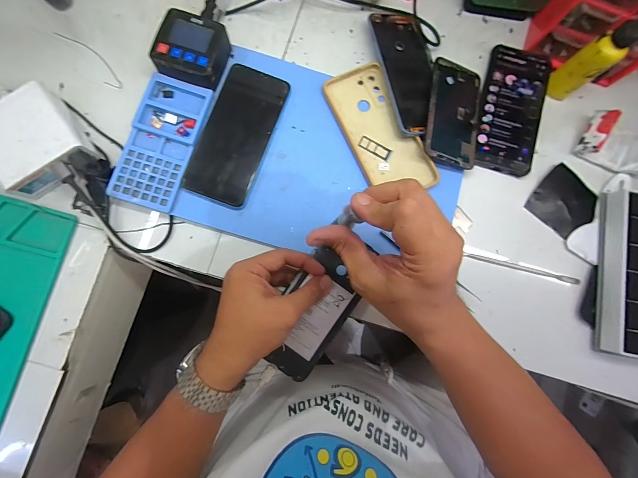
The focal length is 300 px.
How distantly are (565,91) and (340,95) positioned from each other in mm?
289

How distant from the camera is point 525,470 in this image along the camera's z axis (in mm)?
271

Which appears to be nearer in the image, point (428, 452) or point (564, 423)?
point (564, 423)

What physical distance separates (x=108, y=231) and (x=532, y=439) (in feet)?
1.503

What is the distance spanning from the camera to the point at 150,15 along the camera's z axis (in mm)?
381

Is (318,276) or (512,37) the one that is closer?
(318,276)

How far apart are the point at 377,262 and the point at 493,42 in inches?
14.95

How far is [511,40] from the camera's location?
0.413 metres

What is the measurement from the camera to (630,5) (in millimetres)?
331

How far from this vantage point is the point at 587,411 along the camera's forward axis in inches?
44.77

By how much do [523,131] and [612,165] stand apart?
0.129 m

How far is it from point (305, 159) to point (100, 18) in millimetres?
314

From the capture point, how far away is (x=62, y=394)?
332 millimetres

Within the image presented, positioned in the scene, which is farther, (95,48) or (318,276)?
(95,48)

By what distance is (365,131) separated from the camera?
0.368 m

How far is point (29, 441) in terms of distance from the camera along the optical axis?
1.023ft

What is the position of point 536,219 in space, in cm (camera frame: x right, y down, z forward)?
(26.7, -2.4, 37.3)

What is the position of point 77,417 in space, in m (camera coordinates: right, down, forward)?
(-0.299, 0.221, 0.376)

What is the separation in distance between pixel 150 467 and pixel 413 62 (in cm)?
51.3

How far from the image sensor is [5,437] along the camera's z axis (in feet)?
1.024

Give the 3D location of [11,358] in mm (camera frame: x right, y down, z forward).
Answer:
(-319, 124, 316)

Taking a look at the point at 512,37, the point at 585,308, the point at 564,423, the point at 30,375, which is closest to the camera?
the point at 564,423

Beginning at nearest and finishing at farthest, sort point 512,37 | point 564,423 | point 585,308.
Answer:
point 564,423 → point 585,308 → point 512,37
